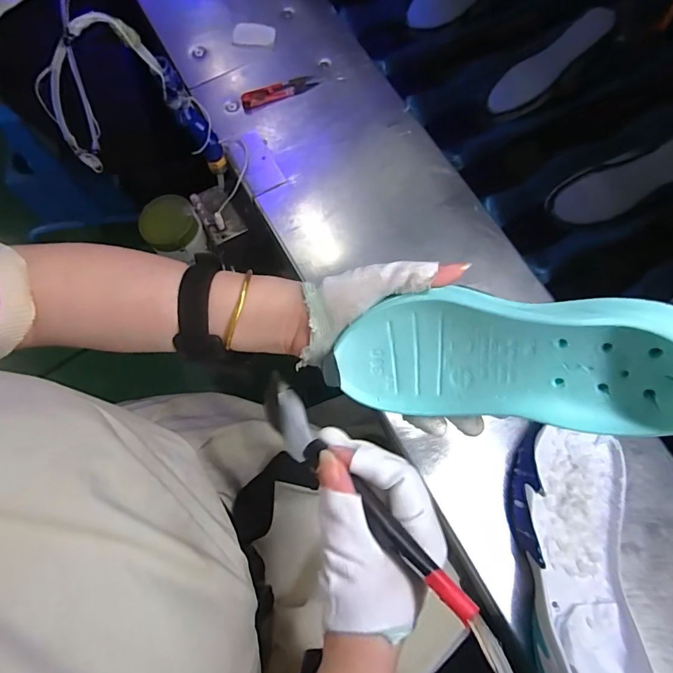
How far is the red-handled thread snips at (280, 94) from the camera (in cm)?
58.4
